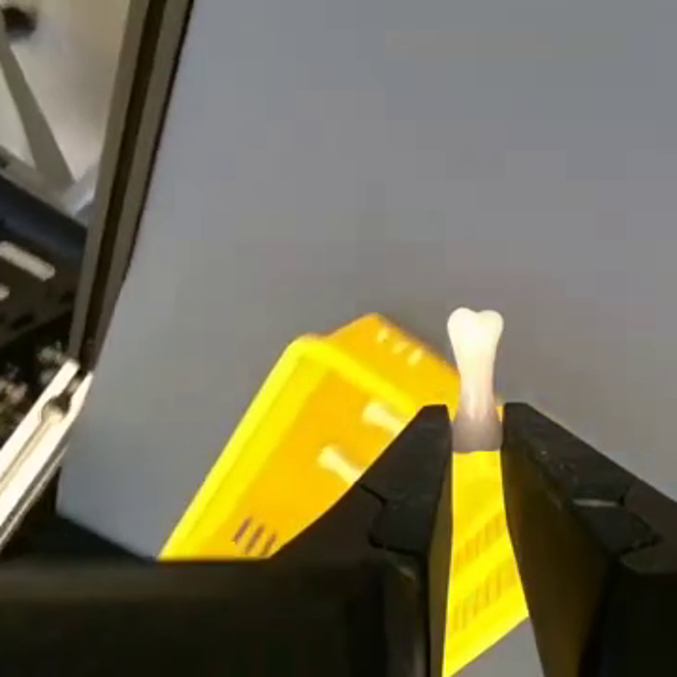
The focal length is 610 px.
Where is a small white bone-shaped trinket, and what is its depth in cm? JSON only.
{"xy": [476, 373], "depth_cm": 11.0}
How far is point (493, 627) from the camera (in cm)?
21.0
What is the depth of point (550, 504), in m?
0.08
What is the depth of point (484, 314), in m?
0.11
